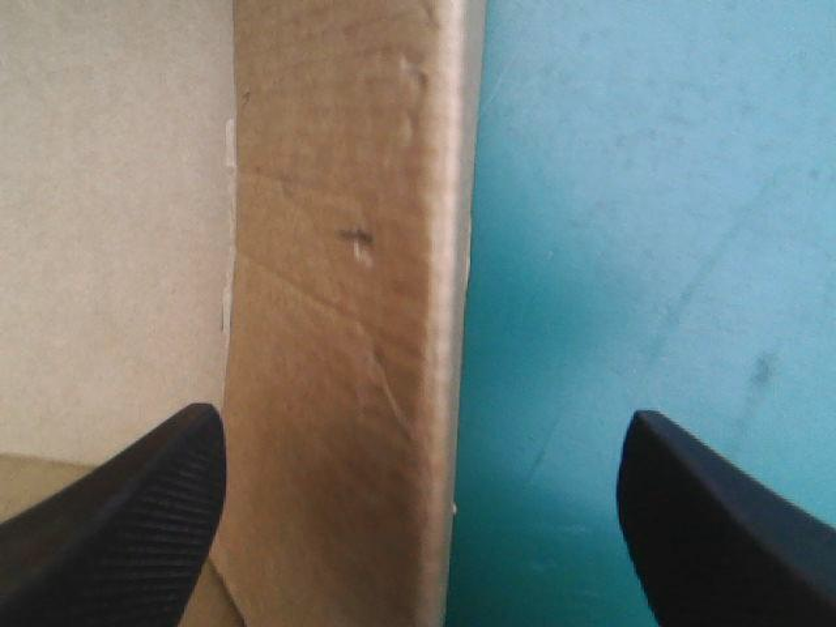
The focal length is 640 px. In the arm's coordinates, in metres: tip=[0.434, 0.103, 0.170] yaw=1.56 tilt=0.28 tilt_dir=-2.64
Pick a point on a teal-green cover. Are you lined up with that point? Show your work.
Teal-green cover: at (655, 261)
Where the gripper would land: (423, 452)
Error right in the picture: about 0.059 m
Error up in the picture: about 0.032 m
Picture right, in the arm's axes = (cos(yaw), sin(yaw)) = (cos(1.56), sin(1.56)) = (0.011, 1.000)
Picture up, in the arm's axes = (-sin(yaw), cos(yaw)) = (-1.000, 0.011)
Move = error right * picture right + error up * picture up = 0.059 * (0.011, 1.000) + 0.032 * (-1.000, 0.011) = (-0.031, 0.059) m
New position = tip + move = (0.434, 0.103) + (-0.031, 0.059) = (0.403, 0.162) m
Length of the move = sqrt((-0.031)^2 + 0.059^2) = 0.067 m
Lined up (within 0.02 m)? 0.067 >= 0.02, so no
